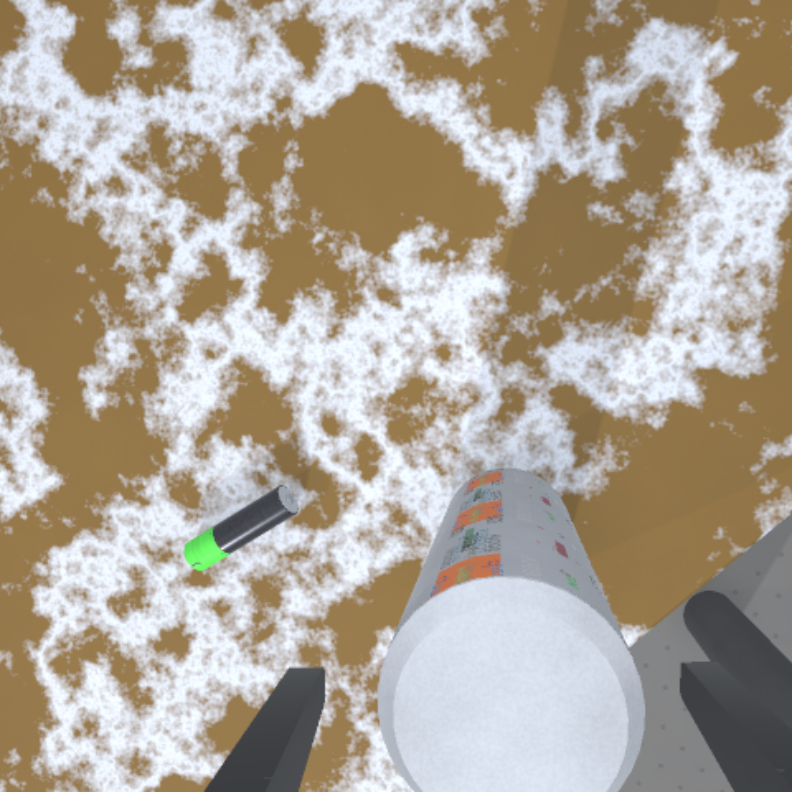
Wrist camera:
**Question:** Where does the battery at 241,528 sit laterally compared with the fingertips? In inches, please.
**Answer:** 3.9 in left

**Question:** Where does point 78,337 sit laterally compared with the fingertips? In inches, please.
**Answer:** 7.1 in left

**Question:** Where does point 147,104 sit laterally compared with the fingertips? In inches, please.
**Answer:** 5.7 in left

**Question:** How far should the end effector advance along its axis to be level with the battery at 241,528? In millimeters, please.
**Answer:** around 126 mm

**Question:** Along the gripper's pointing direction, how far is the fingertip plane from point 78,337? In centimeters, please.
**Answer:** around 15.3 cm

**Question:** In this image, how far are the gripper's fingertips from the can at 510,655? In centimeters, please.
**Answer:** around 0.8 cm

